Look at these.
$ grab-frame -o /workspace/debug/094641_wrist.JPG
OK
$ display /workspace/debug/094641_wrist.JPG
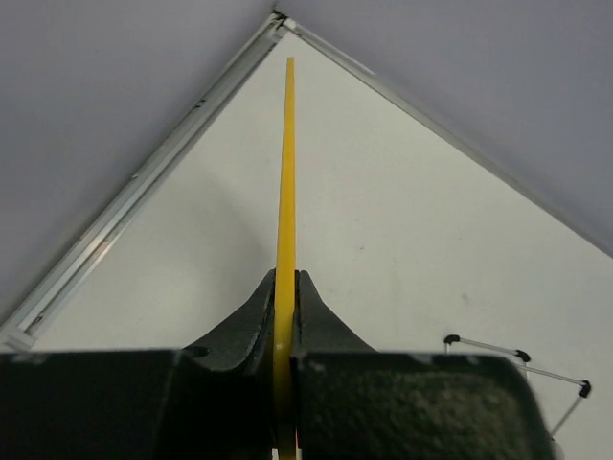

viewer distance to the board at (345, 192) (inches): 23
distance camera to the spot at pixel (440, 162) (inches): 27
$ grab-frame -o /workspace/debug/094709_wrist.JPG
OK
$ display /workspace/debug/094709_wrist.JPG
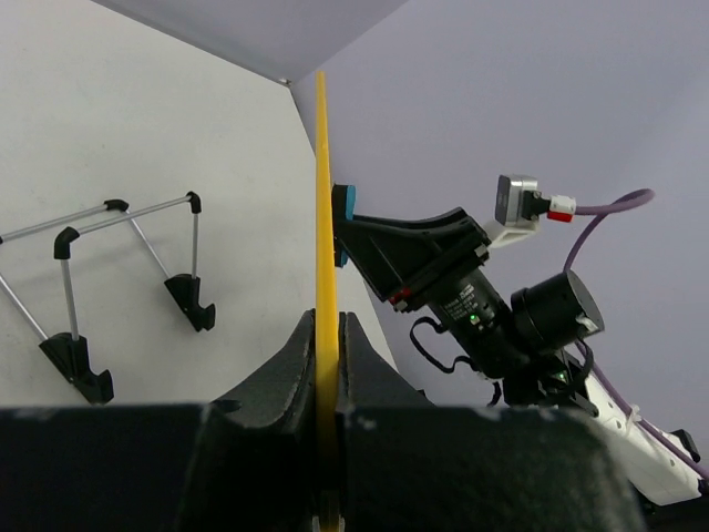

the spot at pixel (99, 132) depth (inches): 20
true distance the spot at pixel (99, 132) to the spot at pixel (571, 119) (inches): 28
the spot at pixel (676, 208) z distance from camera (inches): 27
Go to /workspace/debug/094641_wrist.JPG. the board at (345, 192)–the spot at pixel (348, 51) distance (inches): 11
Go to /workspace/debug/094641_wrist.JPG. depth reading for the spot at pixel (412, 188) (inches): 25
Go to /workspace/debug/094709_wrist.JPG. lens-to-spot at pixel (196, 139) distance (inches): 25
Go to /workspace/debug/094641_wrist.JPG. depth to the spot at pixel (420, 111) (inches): 28
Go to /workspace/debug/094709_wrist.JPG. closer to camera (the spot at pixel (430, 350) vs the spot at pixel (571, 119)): spot at pixel (571, 119)
